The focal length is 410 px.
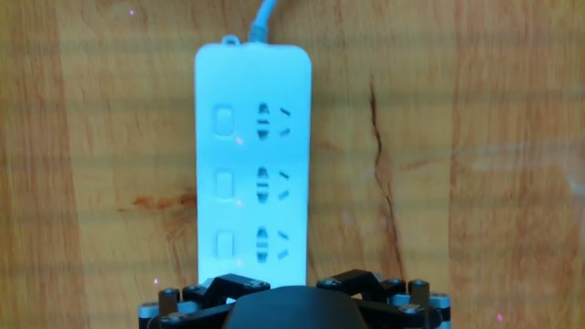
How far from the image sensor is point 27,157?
29.4 centimetres

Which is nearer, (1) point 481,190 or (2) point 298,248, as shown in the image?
(2) point 298,248

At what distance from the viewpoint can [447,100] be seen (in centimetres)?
29.8

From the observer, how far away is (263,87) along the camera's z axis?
10.43 inches

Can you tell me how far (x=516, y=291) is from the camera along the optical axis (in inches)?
12.77

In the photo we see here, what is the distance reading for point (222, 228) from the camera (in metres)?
0.28

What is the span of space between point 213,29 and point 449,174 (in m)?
0.20

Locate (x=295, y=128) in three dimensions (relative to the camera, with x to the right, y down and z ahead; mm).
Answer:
(0, -28, 270)

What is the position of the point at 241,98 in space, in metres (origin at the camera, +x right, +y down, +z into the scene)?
(-0.035, -0.046, 0.265)

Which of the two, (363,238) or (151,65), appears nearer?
(151,65)

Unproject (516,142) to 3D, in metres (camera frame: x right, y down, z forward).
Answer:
(0.163, -0.021, 0.306)

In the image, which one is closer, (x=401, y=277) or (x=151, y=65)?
(x=151, y=65)

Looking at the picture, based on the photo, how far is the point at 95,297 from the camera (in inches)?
12.25

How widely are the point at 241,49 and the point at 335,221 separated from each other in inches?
5.53

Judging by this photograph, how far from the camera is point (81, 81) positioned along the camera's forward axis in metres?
0.29

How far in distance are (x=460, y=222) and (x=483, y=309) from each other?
0.244 ft

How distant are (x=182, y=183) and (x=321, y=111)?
11.4cm

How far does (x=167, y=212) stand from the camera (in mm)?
304

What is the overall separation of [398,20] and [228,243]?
0.19 meters

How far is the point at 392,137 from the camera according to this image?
301mm

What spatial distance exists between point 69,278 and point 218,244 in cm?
12.4
